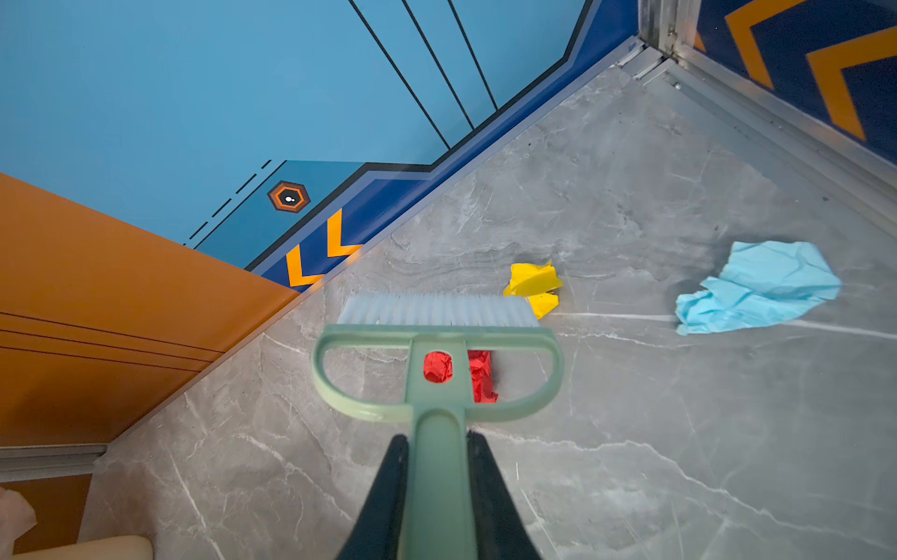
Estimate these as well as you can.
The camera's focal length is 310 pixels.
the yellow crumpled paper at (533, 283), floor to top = 15 mm.
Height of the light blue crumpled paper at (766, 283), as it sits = 20 mm.
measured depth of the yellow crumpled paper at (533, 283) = 295 mm.
